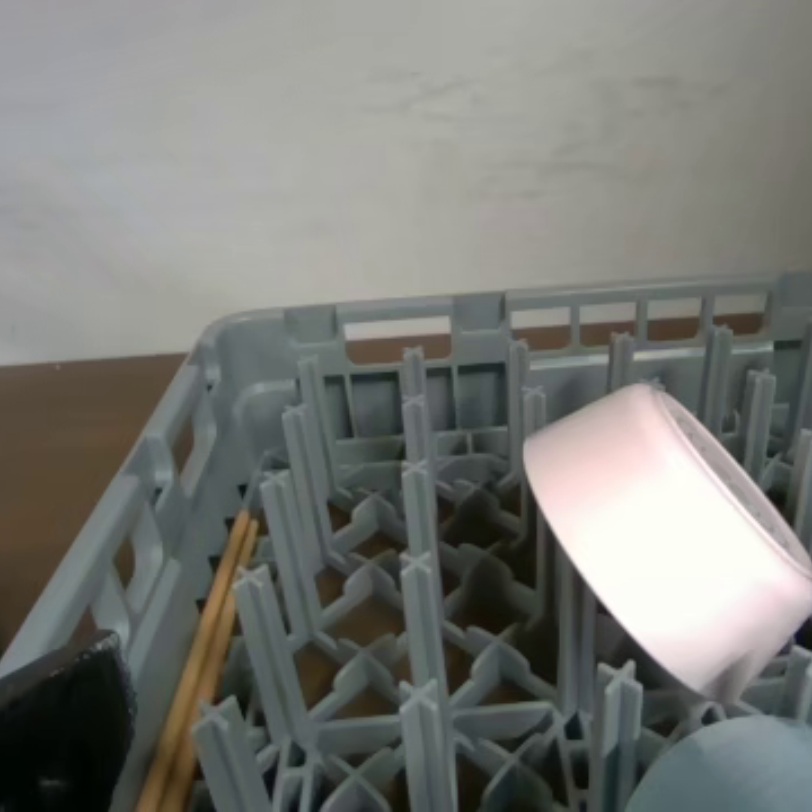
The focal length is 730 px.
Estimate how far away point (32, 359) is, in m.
0.623
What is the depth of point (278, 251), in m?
0.593
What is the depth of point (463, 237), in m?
0.599
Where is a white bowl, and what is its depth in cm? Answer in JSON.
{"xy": [684, 549], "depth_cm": 22.0}
